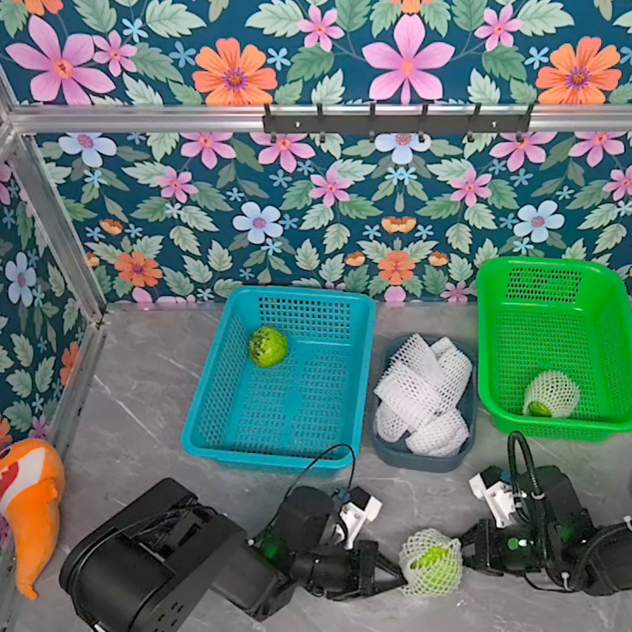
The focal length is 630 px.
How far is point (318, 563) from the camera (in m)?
0.800
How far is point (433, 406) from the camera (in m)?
1.027
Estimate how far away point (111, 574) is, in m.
0.492
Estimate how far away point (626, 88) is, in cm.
92.8
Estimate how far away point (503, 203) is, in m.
1.091
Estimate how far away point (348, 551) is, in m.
0.835
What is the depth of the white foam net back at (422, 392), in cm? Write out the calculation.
Edges: (420, 449), (423, 334)
Actual size ≈ 19.7 cm
Apparent size = √((423 - 420)² + (449 - 334)²) = 115 px
Depth = focal length · actual size / apparent size = 630 · 19.7 / 115 = 107.9 cm
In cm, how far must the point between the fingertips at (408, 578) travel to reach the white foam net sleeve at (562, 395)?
37.7
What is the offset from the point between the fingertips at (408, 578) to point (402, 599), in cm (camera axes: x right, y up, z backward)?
-0.9, -2.8, 0.5
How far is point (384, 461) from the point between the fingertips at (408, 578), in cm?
19.3
